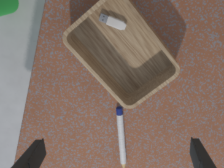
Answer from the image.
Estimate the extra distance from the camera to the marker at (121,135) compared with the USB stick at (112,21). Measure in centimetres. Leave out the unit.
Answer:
7.6
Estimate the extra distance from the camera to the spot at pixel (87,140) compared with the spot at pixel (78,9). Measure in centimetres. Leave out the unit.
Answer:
9.0
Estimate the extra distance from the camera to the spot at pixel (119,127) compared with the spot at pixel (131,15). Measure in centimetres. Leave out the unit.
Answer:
6.7
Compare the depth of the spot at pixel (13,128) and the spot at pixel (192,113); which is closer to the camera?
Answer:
spot at pixel (192,113)
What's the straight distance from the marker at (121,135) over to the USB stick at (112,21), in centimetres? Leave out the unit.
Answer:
20.3
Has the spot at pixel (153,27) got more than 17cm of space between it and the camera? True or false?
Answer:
True.
